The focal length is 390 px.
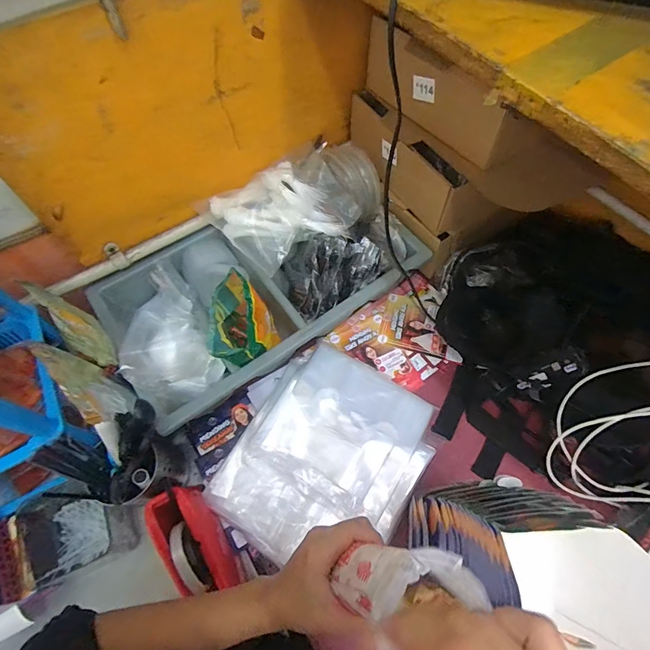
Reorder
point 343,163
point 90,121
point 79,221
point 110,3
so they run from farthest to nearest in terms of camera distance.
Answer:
point 343,163 > point 79,221 > point 90,121 > point 110,3

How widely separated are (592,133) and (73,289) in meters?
0.674

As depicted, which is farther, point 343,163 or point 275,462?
point 343,163

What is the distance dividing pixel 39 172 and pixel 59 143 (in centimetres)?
4.4

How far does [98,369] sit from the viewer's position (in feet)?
1.798

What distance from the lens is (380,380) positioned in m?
0.609

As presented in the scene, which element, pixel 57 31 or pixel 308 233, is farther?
pixel 308 233

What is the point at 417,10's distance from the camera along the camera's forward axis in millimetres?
355

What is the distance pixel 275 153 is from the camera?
2.255 feet

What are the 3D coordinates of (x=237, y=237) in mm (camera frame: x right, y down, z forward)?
(-141, -141, 636)

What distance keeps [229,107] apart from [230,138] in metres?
0.047

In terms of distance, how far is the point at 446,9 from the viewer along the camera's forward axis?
0.354m

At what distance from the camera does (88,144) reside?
19.34 inches

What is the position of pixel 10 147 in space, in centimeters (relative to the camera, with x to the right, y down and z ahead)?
(-35.2, -19.9, 44.2)

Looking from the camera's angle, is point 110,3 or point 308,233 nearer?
point 110,3

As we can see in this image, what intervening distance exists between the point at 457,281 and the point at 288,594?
518 mm

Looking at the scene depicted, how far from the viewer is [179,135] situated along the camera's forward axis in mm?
561

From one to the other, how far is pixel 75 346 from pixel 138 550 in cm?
32.0

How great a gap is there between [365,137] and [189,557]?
696 mm

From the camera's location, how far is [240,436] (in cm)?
60.5

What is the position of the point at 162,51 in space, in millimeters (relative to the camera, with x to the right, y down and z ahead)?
(-194, -326, 471)

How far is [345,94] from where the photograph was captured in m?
0.675

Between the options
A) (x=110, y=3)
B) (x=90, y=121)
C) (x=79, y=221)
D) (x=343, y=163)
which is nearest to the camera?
(x=110, y=3)
